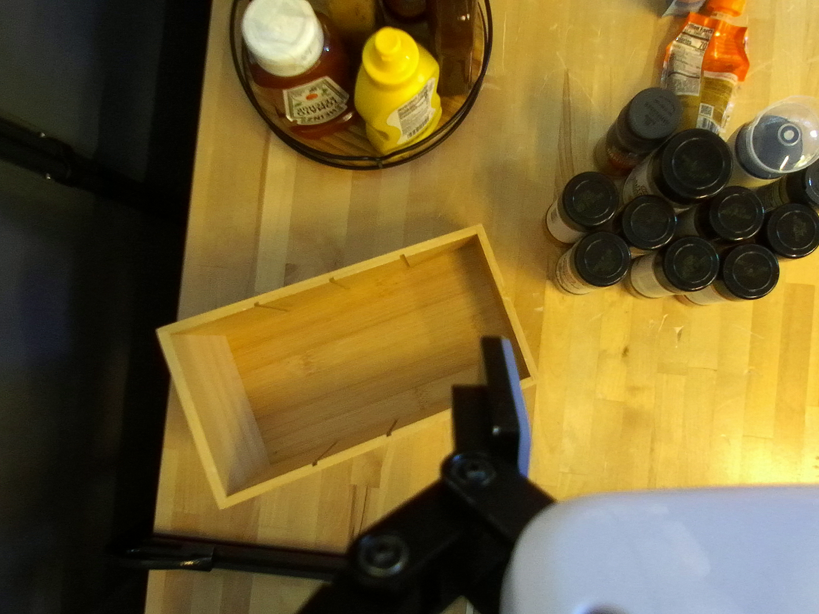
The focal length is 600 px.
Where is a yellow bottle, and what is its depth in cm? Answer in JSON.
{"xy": [398, 105], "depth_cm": 45.2}
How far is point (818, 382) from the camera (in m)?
0.565
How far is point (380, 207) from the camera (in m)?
0.585
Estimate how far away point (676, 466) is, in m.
0.567
